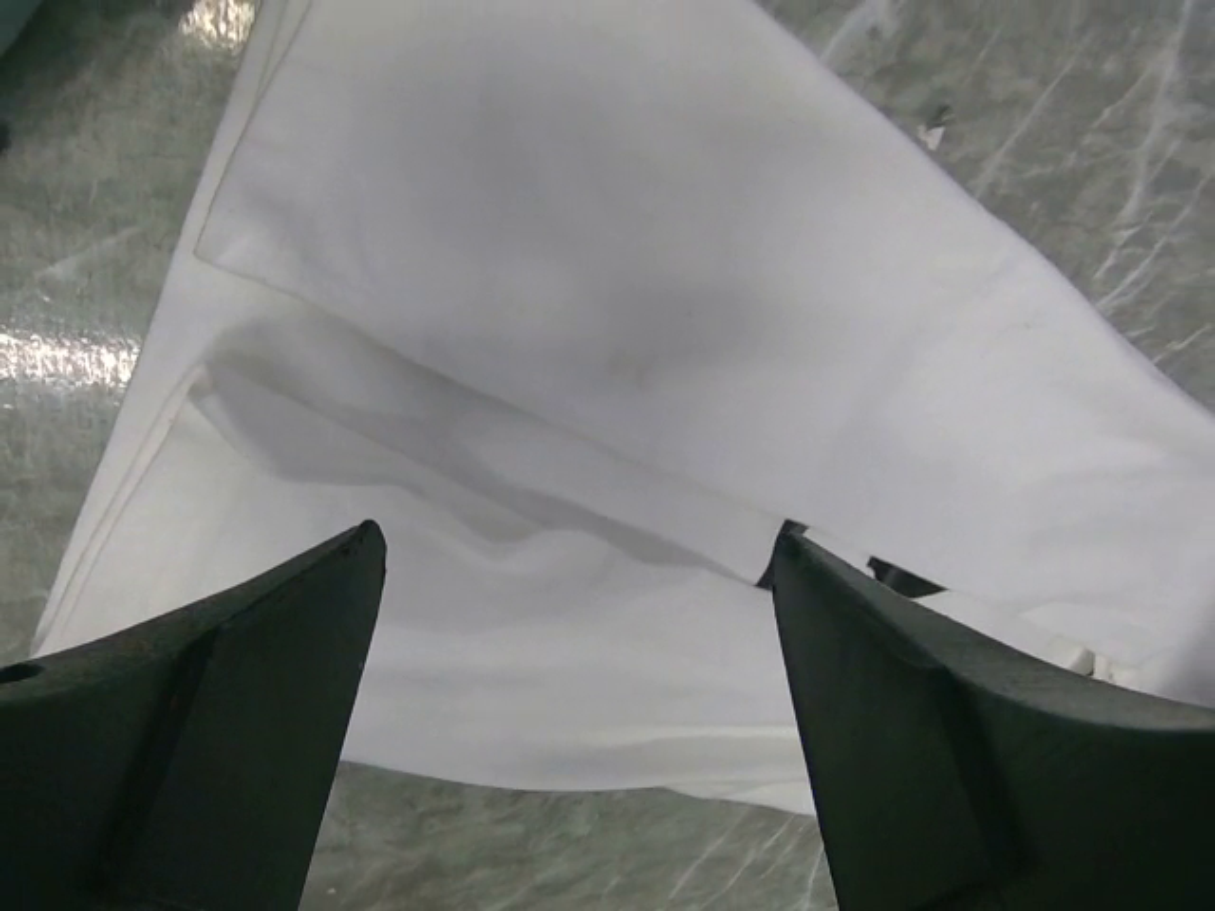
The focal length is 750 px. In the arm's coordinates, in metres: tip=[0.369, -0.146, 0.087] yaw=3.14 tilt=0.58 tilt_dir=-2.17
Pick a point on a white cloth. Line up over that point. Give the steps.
White cloth: pixel (576, 293)
Going straight down, the gripper lands at: (495, 423)
Offset right in the image ≈ 0.024 m
Offset up in the image ≈ 0.036 m
Image right, in the arm's axes = (cos(yaw), sin(yaw)) = (cos(3.14), sin(3.14)) = (-1.000, 0.002)
Image up, in the arm's axes = (-sin(yaw), cos(yaw)) = (-0.002, -1.000)
Move = offset right · image right + offset up · image up = 0.024 · (-1.000, 0.002) + 0.036 · (-0.002, -1.000) = (-0.024, -0.036) m
Goal = tip + move = (0.369, -0.146) + (-0.024, -0.036) = (0.345, -0.182) m
Length of the move = √((-0.024)² + (-0.036)²) = 0.043 m
Lined up before moving (within 0.02 m)? 0.043 ≥ 0.02, so no
